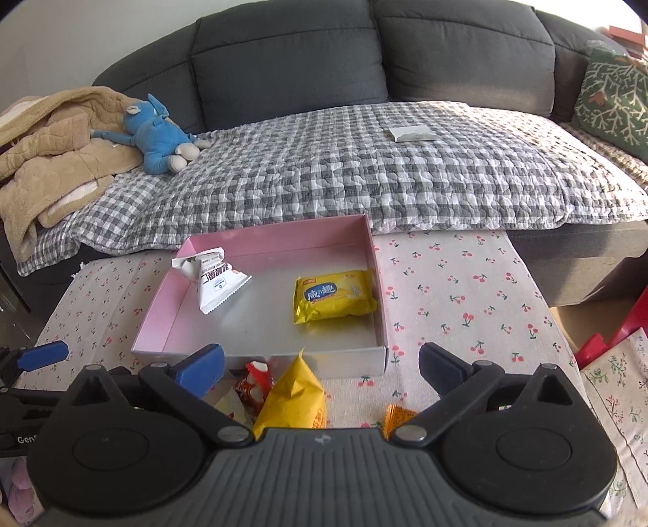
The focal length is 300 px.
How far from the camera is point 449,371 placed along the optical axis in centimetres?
9.8

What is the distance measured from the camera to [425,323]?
0.955ft

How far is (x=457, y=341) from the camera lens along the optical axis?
26.8cm

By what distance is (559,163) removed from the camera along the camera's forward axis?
383 millimetres

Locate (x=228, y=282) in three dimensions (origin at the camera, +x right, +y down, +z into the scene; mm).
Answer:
(-112, 8, 353)

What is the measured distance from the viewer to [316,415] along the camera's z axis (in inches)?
7.41

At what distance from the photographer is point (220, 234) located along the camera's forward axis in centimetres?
39.1

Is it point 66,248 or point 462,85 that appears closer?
point 66,248

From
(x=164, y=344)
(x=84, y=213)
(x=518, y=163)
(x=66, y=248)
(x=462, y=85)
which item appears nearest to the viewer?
(x=164, y=344)

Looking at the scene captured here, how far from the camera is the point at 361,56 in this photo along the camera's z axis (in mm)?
685

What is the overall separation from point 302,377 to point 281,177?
1.098 feet

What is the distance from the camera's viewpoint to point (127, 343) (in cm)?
33.2

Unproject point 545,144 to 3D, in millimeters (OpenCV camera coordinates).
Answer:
(464, -272, 450)

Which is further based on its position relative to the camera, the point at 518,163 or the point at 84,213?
the point at 84,213

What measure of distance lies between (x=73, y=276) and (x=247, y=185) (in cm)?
42.7

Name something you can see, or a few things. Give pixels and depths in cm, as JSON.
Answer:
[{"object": "cherry-print table", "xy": [466, 292], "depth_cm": 30.9}, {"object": "sofa", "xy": [284, 61], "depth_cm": 69.2}]

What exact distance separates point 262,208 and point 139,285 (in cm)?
23.1

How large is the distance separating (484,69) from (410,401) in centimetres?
87.9
